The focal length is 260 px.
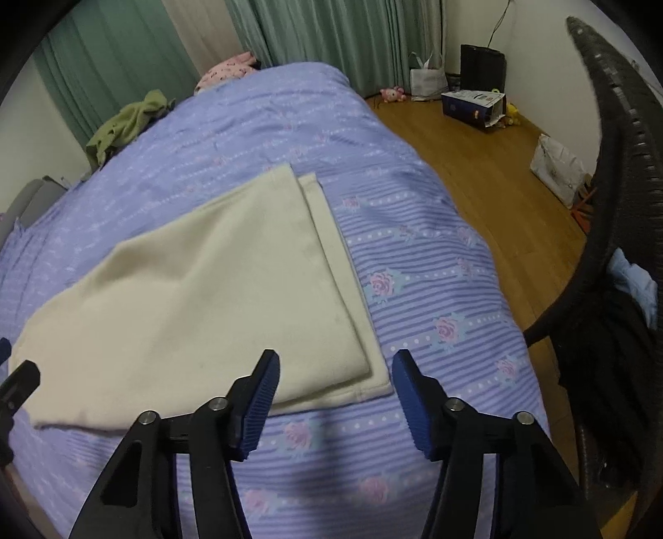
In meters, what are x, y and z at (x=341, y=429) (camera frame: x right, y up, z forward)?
(0.004, -0.094, 0.148)

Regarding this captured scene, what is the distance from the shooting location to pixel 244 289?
205mm

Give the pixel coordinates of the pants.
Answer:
(206, 299)

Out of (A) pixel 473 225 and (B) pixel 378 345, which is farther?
(A) pixel 473 225

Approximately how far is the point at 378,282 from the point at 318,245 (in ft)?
0.196

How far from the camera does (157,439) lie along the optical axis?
0.172ft

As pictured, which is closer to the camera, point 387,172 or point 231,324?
point 231,324

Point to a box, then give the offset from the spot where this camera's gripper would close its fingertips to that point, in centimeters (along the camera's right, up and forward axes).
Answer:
(476,105), offset (84.2, 111.0, 95.4)

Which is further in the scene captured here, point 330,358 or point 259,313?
point 259,313

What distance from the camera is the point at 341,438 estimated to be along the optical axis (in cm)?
14.5

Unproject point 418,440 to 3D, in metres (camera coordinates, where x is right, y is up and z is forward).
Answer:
(0.028, -0.052, 0.072)

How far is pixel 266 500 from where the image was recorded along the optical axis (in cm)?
12.2

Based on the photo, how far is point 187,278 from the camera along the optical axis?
0.221 metres

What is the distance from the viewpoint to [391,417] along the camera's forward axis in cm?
15.0

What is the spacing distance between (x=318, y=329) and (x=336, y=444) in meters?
0.082

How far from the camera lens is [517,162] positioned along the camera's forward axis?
1.003 metres

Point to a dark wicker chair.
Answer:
[613, 174]

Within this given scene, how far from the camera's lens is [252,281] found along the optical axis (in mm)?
208

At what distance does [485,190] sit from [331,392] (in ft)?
3.731

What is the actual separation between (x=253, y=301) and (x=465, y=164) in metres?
1.252
